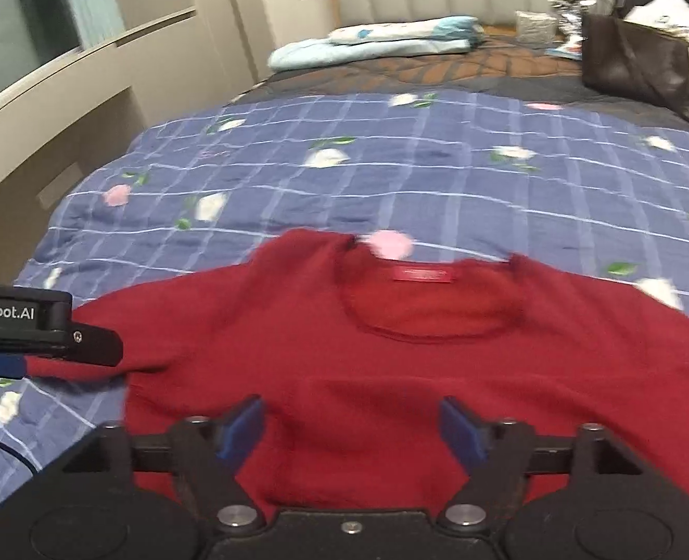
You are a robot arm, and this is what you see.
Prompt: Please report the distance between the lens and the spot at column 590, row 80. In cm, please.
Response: 71.6

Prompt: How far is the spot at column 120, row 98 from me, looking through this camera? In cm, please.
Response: 116.2

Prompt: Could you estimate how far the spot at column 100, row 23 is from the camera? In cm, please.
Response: 128.1

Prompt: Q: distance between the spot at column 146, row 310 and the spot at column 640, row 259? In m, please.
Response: 0.498

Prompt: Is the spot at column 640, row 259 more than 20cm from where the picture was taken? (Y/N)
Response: Y

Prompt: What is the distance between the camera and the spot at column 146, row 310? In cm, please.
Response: 36.6

